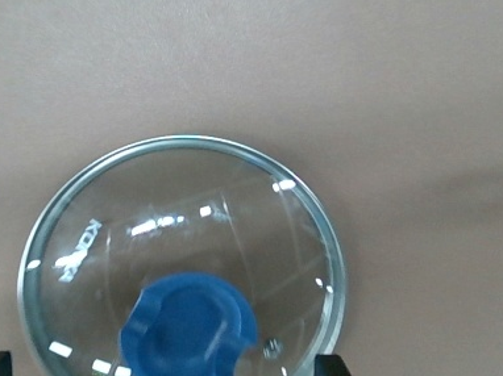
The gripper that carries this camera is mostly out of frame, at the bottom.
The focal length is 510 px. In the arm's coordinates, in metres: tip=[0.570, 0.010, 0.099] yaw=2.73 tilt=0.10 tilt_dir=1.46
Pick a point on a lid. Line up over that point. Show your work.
Lid: at (194, 232)
Where the gripper would land: (170, 281)
Error right in the picture: about 0.013 m
Error up in the picture: about 0.011 m
Picture right, in the arm's axes = (cos(yaw), sin(yaw)) = (cos(2.73), sin(2.73)) = (-0.916, 0.400)
Picture up, in the arm's axes = (-sin(yaw), cos(yaw)) = (-0.400, -0.916)
Move = error right * picture right + error up * picture up = 0.013 * (-0.916, 0.400) + 0.011 * (-0.400, -0.916) = (-0.016, -0.005) m
New position = tip + move = (0.570, 0.010) + (-0.016, -0.005) = (0.554, 0.005) m
Distance to move = sqrt((-0.016)^2 + (-0.005)^2) = 0.017 m
Already lined up (within 0.02 m)? 0.017 < 0.02, so yes
